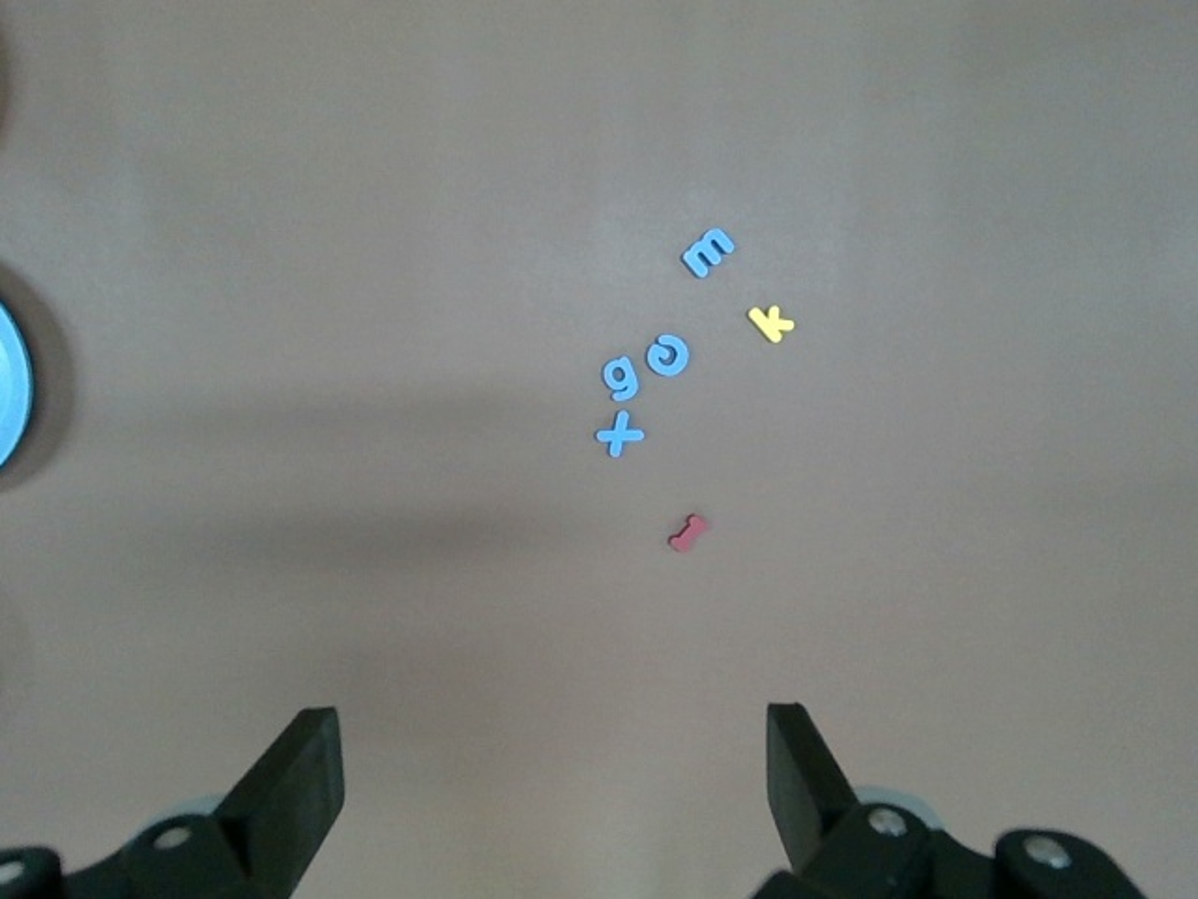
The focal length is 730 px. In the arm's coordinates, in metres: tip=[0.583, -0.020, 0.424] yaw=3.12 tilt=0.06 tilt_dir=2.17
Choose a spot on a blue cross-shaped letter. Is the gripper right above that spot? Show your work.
Blue cross-shaped letter: pixel (622, 435)
Spot straight below the gripper: (567, 441)
Error right in the image: about 0.044 m
Error up in the image: about 0.004 m
Image right, in the arm's axes = (cos(yaw), sin(yaw)) = (cos(3.12), sin(3.12)) = (-1.000, 0.022)
Image up, in the arm's axes = (-sin(yaw), cos(yaw)) = (-0.022, -1.000)
Move = error right * image right + error up * image up = 0.044 * (-1.000, 0.022) + 0.004 * (-0.022, -1.000) = (-0.044, -0.003) m
Target = tip + move = (0.583, -0.020) + (-0.044, -0.003) = (0.539, -0.023) m
Length of the move = sqrt((-0.044)^2 + (-0.003)^2) = 0.044 m
Lined up (within 0.02 m)? 0.044 >= 0.02, so no
